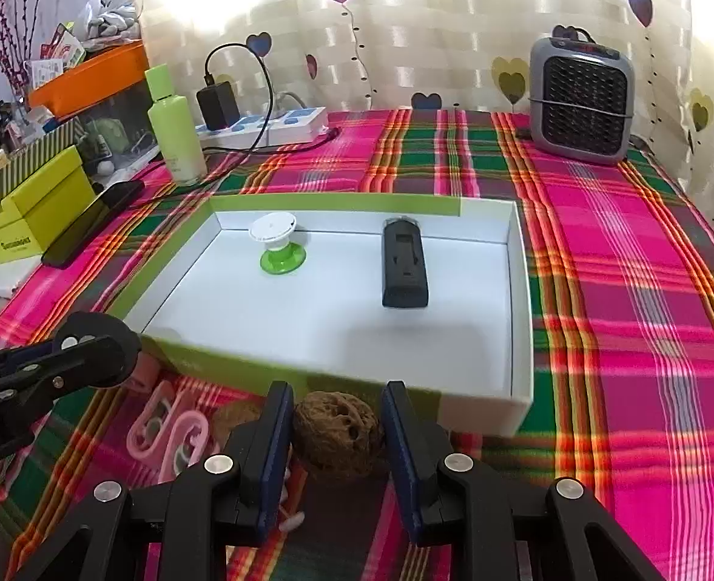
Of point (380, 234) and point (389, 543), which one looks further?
point (380, 234)

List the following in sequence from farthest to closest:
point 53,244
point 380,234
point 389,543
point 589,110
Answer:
point 53,244
point 589,110
point 380,234
point 389,543

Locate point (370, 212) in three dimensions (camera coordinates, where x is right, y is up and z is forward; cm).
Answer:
(1.0, 5.5, 26.0)

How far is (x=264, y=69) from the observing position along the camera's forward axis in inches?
21.14

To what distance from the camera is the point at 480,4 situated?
39.1 centimetres

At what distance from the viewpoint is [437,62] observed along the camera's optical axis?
1.523 ft

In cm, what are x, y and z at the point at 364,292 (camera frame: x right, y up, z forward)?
(0.5, -0.1, 23.2)

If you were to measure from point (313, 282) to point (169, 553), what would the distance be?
0.205m

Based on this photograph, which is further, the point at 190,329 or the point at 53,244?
the point at 53,244

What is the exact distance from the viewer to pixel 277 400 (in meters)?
0.103

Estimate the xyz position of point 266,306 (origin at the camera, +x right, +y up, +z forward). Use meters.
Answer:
(-0.058, -0.010, 0.234)

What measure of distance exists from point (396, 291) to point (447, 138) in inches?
10.88

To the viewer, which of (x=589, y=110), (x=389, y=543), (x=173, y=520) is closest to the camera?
(x=173, y=520)

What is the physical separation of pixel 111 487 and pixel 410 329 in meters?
0.170

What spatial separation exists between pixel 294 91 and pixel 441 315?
1.679ft

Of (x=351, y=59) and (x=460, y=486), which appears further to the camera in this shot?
(x=351, y=59)

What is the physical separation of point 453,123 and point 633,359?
0.375 m

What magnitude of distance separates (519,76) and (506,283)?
1.340 feet

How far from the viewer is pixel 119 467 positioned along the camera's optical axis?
15.9 centimetres

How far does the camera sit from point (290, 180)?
0.361m

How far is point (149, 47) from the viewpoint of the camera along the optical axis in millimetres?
457

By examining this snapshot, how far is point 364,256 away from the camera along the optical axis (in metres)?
0.257

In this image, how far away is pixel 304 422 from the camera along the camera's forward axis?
0.343 ft
